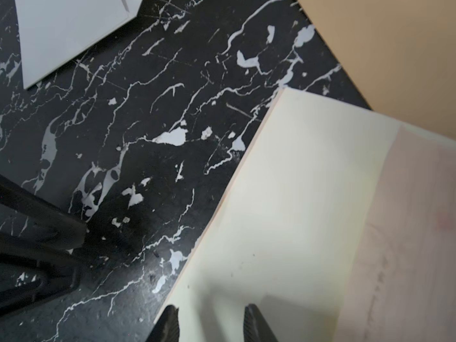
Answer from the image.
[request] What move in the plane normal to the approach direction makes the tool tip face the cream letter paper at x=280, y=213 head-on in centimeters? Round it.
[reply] That's 3 cm right and 3 cm up.
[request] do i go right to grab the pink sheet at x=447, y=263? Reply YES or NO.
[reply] YES
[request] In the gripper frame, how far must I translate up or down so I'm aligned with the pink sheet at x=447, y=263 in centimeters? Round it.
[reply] A correction of 2 cm up.
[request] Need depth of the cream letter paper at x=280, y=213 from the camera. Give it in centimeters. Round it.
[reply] Roughly 11 cm from the viewpoint.
